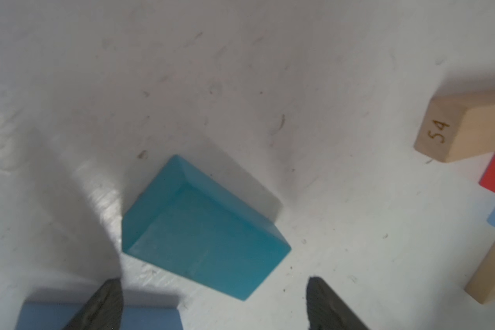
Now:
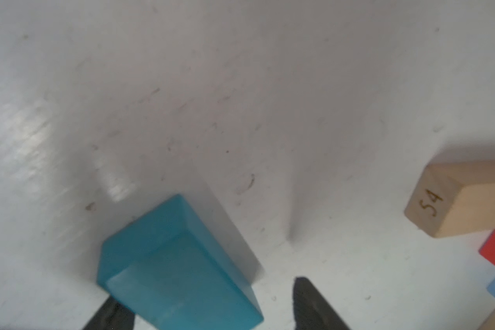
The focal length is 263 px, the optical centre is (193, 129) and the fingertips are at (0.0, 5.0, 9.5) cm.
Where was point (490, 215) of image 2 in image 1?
[491, 137]
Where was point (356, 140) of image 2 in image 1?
[370, 76]
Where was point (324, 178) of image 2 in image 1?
[344, 116]
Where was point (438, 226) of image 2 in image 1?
[447, 151]
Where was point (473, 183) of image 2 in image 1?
[476, 106]
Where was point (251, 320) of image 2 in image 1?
[280, 252]
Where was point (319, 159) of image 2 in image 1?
[339, 96]
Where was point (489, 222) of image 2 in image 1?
[491, 145]
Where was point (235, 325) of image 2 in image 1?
[265, 262]
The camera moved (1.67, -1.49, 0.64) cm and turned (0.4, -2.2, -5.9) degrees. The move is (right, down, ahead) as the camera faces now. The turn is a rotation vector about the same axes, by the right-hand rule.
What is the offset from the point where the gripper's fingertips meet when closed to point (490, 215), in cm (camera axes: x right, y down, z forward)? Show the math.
Same point in image 1: (491, 137)
Lens distortion: small, but non-square pixels can throw off triangulation
Depth ≈ 10.7 cm
Right of the camera ≈ 12.1 cm
Down from the camera ≈ 3.3 cm
Offset = (right, down, depth) - fingertips = (12.1, 3.3, 10.7) - (0.0, 5.0, 9.5) = (12.1, -1.7, 1.2) cm
Between the fingers? no
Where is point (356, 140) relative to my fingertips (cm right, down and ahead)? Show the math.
Same point in image 1: (370, 76)
Lens distortion: small, but non-square pixels can throw off triangulation
Depth ≈ 9.2 cm
Right of the camera = (x - centre x) × depth / focal length = (356 - 193) × 9.2 / 263 = 5.7 cm
Down from the camera = (y - centre y) × depth / focal length = (140 - 129) × 9.2 / 263 = 0.4 cm
Offset = (right, down, depth) - fingertips = (5.7, 0.4, 9.2) - (0.0, 5.0, 9.5) = (5.7, -4.6, -0.3) cm
Between the fingers? no
